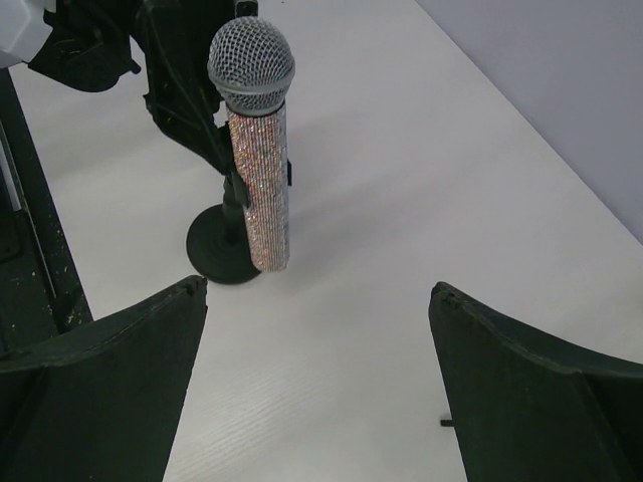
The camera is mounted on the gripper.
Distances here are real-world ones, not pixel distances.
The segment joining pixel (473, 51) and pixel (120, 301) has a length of 67.8 centimetres.
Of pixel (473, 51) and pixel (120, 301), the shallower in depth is pixel (120, 301).
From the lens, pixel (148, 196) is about 55.6 centimetres away.
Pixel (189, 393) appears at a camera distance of 45.7 centimetres.
